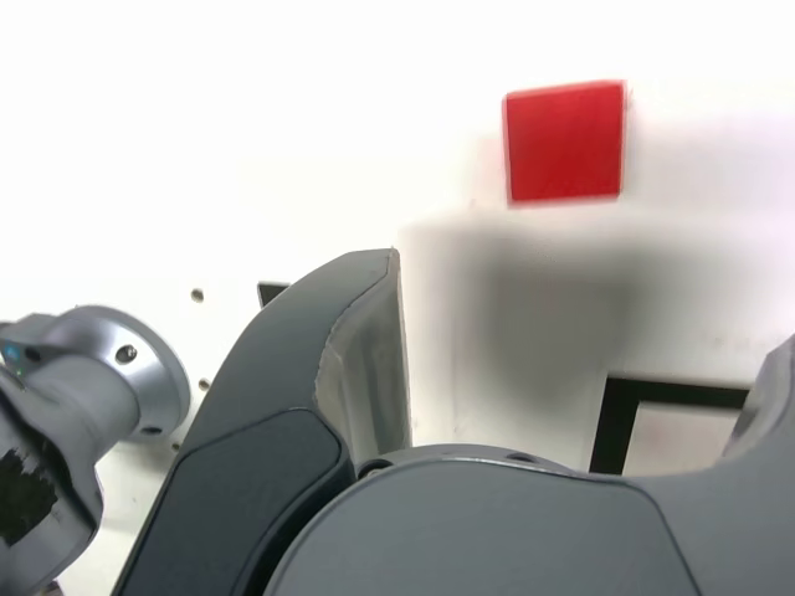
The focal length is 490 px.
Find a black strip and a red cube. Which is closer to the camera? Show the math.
Black strip: at (625, 394), depth ≈ 25.4 cm
Red cube: at (564, 130), depth ≈ 20.5 cm
Comparison: 20.5 < 25.4
Closer: red cube
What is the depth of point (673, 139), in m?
0.198
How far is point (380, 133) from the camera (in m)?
0.222
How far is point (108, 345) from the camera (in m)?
0.295
